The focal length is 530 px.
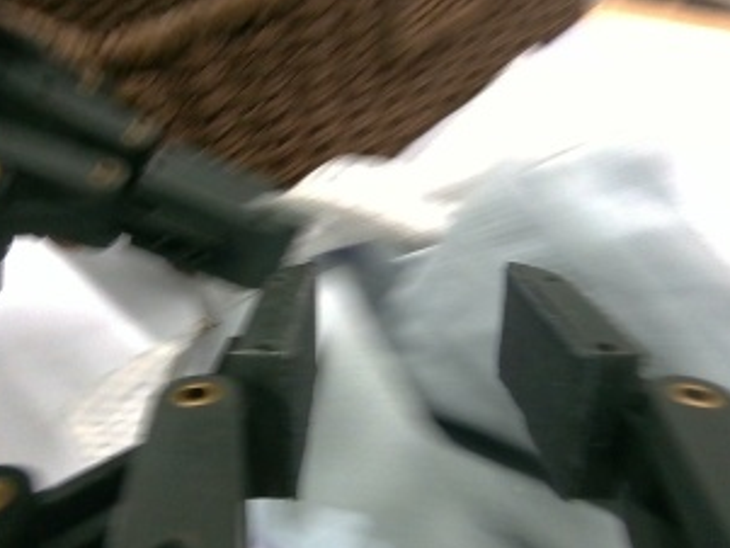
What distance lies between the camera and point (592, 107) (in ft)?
1.032

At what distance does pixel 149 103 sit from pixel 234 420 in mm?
149

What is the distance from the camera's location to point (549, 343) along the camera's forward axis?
0.077 meters

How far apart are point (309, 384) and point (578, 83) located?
321 mm

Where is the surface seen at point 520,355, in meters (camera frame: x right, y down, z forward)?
(0.026, 0.014, 0.088)

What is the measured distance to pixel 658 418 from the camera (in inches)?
2.42

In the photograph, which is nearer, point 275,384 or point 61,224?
point 275,384

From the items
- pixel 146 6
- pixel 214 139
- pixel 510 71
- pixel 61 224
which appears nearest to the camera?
pixel 61 224

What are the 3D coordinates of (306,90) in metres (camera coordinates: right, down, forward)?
(-0.026, -0.081, 0.232)

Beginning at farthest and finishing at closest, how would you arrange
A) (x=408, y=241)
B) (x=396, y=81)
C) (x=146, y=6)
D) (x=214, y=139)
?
(x=146, y=6)
(x=396, y=81)
(x=214, y=139)
(x=408, y=241)

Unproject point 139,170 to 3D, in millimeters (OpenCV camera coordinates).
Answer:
(-52, -24, 122)

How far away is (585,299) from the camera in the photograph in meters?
0.084

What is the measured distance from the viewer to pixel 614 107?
12.28 inches

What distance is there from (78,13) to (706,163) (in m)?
0.415

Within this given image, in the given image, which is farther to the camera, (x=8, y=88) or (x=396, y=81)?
(x=396, y=81)

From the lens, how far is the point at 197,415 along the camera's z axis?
63 mm

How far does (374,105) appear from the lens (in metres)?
0.272

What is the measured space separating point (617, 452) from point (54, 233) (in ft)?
0.380

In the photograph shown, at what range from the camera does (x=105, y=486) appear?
62 mm

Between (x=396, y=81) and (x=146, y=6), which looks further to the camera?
(x=146, y=6)

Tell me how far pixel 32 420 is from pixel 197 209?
15.2cm

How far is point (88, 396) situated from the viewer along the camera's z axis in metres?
0.216
